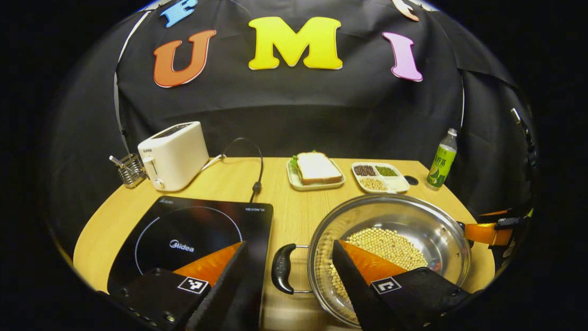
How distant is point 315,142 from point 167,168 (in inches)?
19.62

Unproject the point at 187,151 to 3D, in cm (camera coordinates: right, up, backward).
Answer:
(-29.6, 4.7, -40.2)

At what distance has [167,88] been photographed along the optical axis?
465mm

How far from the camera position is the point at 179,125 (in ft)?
1.51

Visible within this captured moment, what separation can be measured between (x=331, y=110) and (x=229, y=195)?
46.2 cm

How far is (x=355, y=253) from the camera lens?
11.2 centimetres

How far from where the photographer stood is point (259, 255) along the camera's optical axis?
0.609 ft

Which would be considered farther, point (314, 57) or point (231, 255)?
point (314, 57)

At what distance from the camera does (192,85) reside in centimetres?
48.5

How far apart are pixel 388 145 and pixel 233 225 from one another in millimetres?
644

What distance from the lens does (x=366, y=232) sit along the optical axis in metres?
0.23

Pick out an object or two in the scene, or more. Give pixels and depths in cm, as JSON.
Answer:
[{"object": "desk", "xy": [295, 195], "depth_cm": 37.5}, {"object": "cooktop", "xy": [191, 234], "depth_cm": 20.0}]

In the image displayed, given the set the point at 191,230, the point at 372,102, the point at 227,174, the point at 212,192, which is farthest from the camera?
the point at 372,102

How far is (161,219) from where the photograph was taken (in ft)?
0.71

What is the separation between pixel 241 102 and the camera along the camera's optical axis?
0.54 m

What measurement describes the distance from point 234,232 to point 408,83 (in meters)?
0.77

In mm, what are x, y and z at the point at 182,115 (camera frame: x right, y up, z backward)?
(-437, 230, -530)

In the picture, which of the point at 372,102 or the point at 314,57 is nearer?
the point at 314,57
